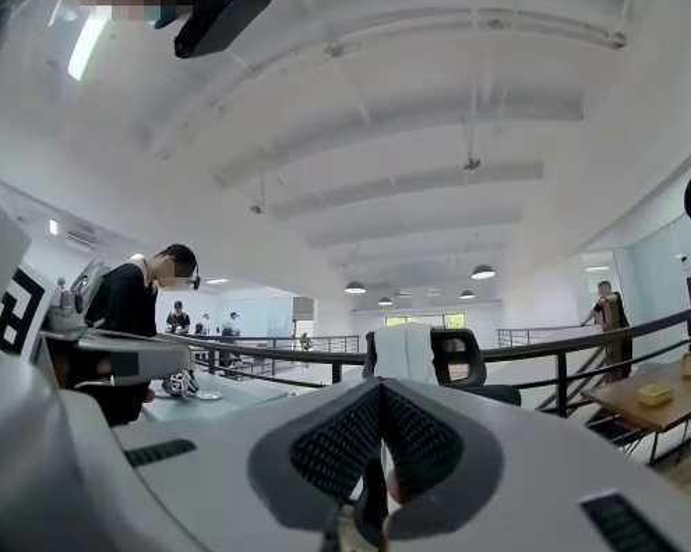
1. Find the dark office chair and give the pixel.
(475, 360)
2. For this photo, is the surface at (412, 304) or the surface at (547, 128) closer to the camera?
The surface at (547, 128).
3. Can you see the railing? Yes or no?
Yes.
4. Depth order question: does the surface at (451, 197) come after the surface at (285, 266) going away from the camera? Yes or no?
No.
